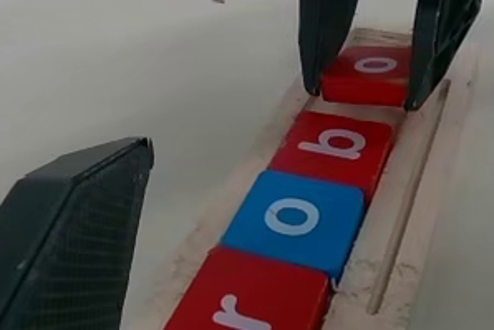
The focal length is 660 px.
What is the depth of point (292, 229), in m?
0.158
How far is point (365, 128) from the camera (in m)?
0.191
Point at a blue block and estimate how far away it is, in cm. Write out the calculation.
Position in the image: (292, 219)
Edges: (244, 201), (356, 236)
Apparent size = √((356 − 244)² + (236 − 201)²) = 117 px
Actual size ≈ 3.0 cm
Depth = focal length × actual size / apparent size = 660 × 3.0 / 117 = 16.9 cm
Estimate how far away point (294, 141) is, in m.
0.187
